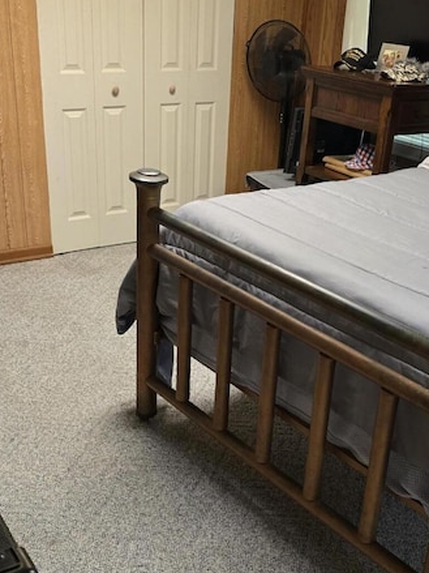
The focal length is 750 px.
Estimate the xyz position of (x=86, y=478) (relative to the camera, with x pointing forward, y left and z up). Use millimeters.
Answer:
(2252, 386, -582)

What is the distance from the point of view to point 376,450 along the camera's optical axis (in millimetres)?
1653

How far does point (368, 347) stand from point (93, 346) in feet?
5.25

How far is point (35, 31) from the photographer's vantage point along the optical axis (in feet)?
11.8

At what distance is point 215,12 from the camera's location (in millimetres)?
4176

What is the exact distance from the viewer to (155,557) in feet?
6.38

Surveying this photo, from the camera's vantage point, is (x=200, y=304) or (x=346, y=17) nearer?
(x=200, y=304)

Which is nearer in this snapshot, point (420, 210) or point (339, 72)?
point (420, 210)

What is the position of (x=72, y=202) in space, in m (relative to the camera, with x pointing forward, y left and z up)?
(3.99, 0.74, 0.43)

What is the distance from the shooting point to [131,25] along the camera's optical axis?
3.89 meters

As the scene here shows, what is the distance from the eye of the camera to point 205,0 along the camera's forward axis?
13.5ft

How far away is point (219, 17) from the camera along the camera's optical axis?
13.8ft

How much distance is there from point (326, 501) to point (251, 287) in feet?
2.30

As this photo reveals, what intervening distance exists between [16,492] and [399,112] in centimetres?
246

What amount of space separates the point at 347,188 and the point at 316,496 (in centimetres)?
127

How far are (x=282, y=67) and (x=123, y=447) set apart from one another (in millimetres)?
2810

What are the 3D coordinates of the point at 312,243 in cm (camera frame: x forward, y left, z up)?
(214, -28, 12)

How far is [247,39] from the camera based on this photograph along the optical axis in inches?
172

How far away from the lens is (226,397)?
214 centimetres

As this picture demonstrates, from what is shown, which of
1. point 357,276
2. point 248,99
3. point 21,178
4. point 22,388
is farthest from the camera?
point 248,99

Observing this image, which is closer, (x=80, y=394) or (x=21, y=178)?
(x=80, y=394)

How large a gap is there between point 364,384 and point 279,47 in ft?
10.1

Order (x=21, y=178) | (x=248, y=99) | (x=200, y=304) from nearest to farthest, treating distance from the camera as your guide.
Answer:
(x=200, y=304), (x=21, y=178), (x=248, y=99)
